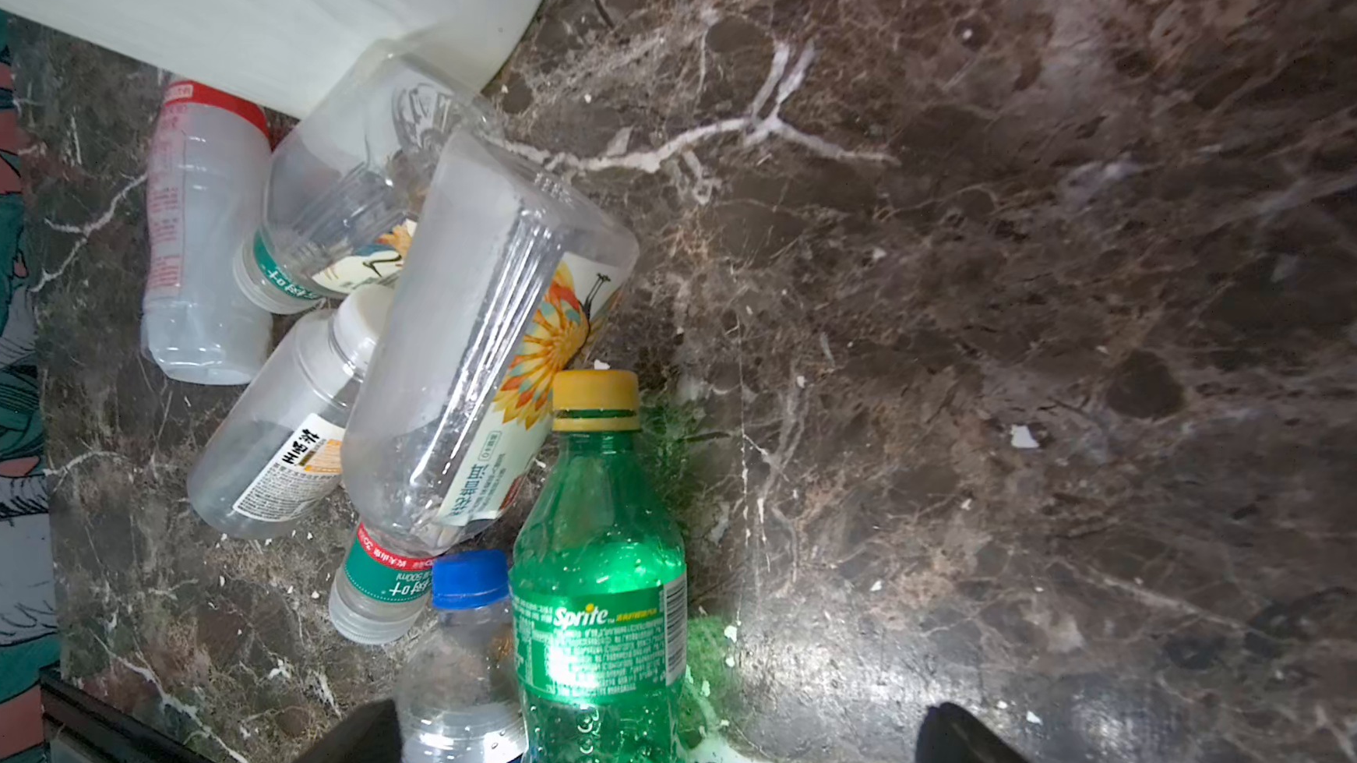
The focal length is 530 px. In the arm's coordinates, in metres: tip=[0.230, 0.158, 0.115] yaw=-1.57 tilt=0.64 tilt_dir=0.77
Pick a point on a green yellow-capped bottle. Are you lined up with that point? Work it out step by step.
Green yellow-capped bottle: at (601, 569)
Spot straight below the gripper: (793, 573)
Offset right in the image ≈ -0.047 m
Offset up in the image ≈ 0.009 m
Image right, in the arm's axes = (cos(yaw), sin(yaw)) = (cos(-1.57), sin(-1.57)) = (0.001, -1.000)
Image up, in the arm's axes = (-sin(yaw), cos(yaw)) = (1.000, 0.001)
Move = offset right * image right + offset up * image up = -0.047 * (0.001, -1.000) + 0.009 * (1.000, 0.001) = (0.009, 0.047) m
Target = tip + move = (0.230, 0.158) + (0.009, 0.047) = (0.239, 0.205) m
Distance to move = sqrt(0.009^2 + 0.047^2) = 0.048 m
Lined up (within 0.02 m)? 0.048 >= 0.02, so no
